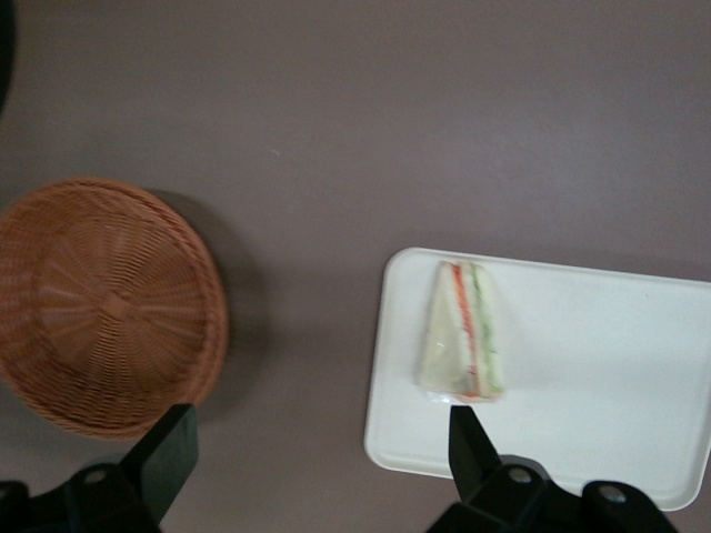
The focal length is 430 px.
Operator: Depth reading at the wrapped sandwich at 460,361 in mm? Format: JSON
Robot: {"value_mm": 487}
